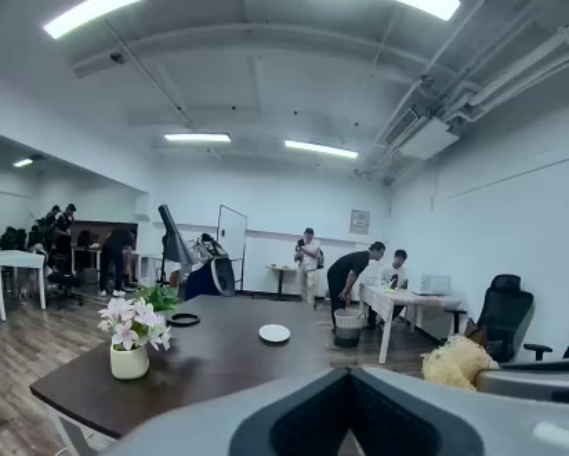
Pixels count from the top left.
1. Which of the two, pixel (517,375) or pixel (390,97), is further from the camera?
pixel (390,97)
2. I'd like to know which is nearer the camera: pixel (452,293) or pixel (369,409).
pixel (369,409)
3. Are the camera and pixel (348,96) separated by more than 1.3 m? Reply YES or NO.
YES
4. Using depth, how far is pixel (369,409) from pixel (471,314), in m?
2.5
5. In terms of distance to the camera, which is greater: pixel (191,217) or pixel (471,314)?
pixel (191,217)
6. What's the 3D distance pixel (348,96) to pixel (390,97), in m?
0.6
